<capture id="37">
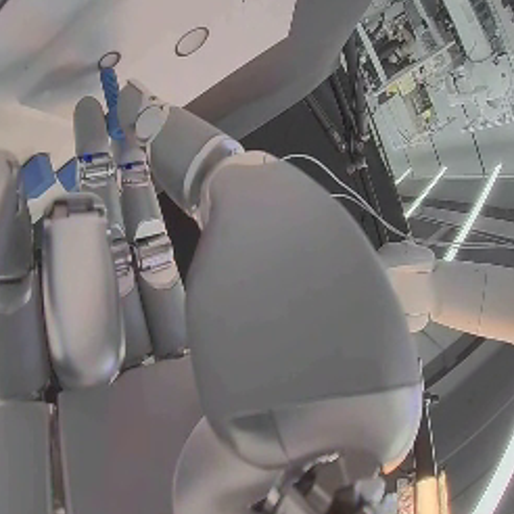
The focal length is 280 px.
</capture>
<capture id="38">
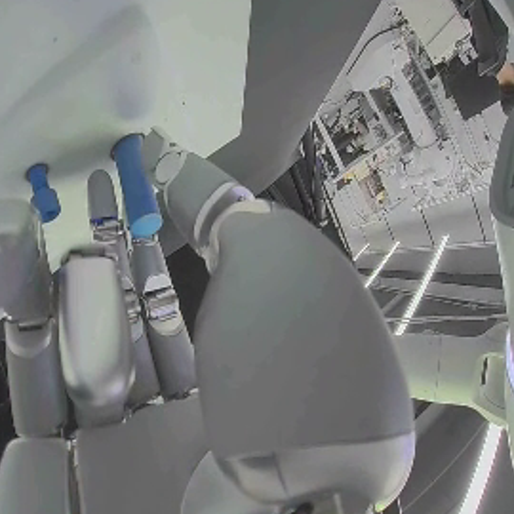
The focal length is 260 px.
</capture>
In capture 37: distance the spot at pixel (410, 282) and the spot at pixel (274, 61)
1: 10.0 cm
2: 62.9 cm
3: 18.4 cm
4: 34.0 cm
4
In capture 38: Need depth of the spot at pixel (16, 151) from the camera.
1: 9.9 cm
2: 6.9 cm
2
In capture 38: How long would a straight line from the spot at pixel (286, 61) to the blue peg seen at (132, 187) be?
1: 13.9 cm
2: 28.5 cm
1
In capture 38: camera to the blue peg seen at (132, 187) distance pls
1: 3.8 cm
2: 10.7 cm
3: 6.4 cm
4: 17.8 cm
2
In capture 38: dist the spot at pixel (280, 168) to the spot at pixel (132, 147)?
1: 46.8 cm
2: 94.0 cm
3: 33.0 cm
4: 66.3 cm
1
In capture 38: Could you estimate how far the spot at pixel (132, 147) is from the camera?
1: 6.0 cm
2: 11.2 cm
2
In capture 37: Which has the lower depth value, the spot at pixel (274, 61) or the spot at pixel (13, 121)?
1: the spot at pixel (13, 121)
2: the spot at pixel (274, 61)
1
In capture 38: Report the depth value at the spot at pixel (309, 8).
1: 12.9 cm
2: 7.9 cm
1
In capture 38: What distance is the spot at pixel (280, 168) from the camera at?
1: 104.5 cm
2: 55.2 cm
2
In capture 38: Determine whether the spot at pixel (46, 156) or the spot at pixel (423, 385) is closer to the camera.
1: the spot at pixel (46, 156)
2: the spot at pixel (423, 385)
1
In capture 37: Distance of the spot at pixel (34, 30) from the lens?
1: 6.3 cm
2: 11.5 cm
1
